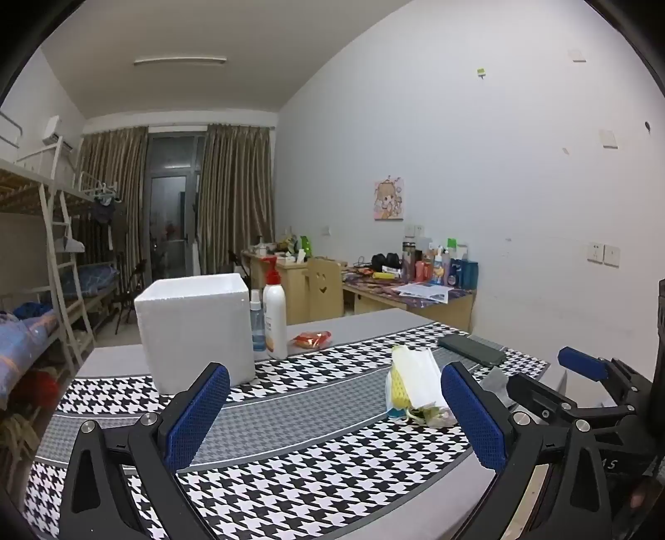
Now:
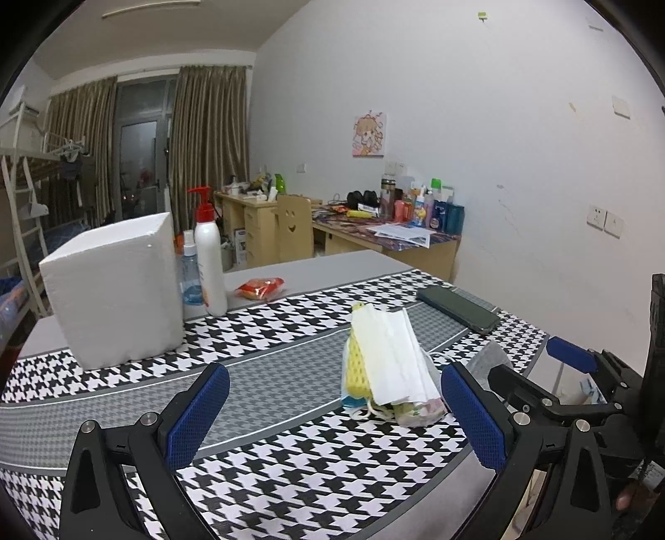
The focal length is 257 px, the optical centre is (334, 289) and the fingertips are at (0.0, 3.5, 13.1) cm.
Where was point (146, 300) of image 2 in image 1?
[234, 342]
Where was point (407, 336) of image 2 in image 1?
[431, 367]
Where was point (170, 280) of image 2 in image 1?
[248, 329]
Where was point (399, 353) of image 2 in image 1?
[426, 378]
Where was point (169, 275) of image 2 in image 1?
[247, 324]
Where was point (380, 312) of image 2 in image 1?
[411, 351]
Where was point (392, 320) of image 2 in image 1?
[420, 356]
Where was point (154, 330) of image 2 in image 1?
[234, 367]
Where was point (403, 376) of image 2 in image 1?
[430, 392]
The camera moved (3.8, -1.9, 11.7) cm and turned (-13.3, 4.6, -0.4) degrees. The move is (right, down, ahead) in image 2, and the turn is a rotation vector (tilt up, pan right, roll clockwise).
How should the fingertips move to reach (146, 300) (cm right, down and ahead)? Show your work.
Same point in image 1: (234, 342)
Lens distortion: too large to triangulate
Depth ~ 23.9 cm
Right of the camera ~ -21.7 cm
Down from the camera ~ 1.3 cm
Offset = (right, down, depth) - fingertips = (-21.7, 1.3, 23.9) - (0.0, 3.5, 13.1) = (-21.7, -2.2, 10.8) cm
Would closing now pinch that exact spot? no
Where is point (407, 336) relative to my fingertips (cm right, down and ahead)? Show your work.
Same point in image 1: (431, 367)
Lens distortion: too large to triangulate
Depth ~ 26.4 cm
Right of the camera ~ 7.8 cm
Down from the camera ~ 5.0 cm
Offset = (right, down, depth) - fingertips = (7.8, 5.0, 26.4) - (0.0, 3.5, 13.1) = (7.8, 1.5, 13.3) cm
Would closing now pinch that exact spot? no
